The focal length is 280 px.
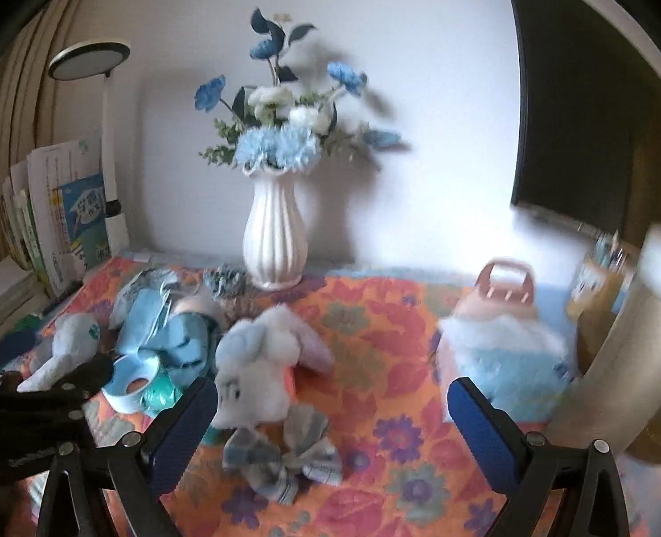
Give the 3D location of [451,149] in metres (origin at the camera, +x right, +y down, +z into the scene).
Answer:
(0.210, -0.214, 0.417)

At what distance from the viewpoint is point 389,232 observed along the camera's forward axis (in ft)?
1.607

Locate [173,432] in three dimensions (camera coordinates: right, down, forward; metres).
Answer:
(-0.048, 0.048, 0.062)

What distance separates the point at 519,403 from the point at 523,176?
31.9 cm

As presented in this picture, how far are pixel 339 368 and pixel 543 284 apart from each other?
0.538 metres

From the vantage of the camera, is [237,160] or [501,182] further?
[501,182]

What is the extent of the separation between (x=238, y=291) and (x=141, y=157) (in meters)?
0.439

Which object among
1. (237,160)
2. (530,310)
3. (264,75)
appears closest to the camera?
(530,310)

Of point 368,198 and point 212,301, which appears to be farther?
point 368,198

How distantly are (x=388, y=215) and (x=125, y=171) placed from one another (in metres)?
0.574

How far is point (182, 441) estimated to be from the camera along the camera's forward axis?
0.065 meters

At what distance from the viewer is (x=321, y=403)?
0.707 feet

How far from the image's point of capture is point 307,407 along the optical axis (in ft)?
0.644

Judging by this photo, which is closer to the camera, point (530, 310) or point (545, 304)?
point (530, 310)

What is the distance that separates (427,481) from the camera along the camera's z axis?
144mm

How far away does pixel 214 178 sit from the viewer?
0.468 meters

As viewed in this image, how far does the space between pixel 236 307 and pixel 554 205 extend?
485 millimetres

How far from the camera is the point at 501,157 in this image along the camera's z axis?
41.0cm

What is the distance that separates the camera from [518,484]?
4.1cm

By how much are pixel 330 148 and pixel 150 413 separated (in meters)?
0.390

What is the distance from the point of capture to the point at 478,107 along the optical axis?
0.378m

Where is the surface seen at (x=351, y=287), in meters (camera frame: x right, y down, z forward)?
(0.032, 0.028, 0.408)

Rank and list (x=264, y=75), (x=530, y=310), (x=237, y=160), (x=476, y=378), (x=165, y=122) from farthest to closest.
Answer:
(x=165, y=122), (x=264, y=75), (x=237, y=160), (x=530, y=310), (x=476, y=378)
